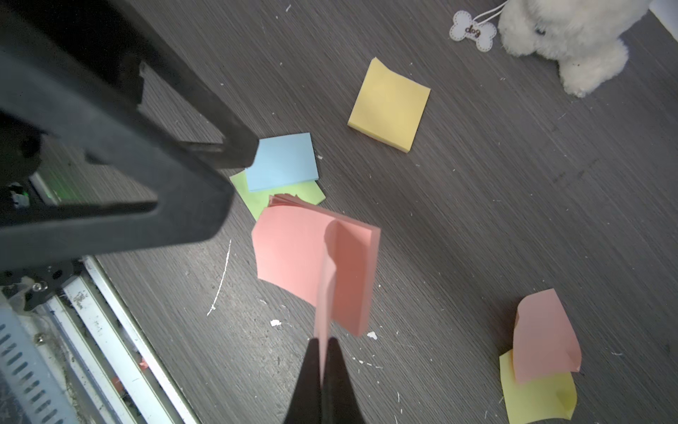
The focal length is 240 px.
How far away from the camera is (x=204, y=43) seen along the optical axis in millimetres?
280

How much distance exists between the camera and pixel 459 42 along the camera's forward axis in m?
0.287

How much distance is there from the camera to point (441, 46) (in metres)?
0.286

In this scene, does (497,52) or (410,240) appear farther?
(497,52)

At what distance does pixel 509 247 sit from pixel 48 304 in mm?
501

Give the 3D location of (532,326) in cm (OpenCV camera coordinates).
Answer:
(21.4, 10.9, 24.6)

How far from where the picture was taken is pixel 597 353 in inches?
10.19

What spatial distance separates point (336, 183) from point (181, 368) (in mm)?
245

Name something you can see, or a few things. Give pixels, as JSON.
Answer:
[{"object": "pink page", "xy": [325, 287]}]

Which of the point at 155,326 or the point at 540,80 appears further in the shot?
the point at 540,80

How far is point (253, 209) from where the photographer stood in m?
0.252

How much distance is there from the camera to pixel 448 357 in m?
0.254

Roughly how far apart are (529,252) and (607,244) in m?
0.091

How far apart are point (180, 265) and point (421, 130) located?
0.997ft

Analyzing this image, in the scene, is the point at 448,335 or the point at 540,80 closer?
the point at 448,335

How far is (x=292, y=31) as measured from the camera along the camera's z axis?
28.4cm

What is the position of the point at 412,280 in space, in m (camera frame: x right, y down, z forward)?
(0.094, 0.068, 0.260)

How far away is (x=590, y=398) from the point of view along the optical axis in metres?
0.255
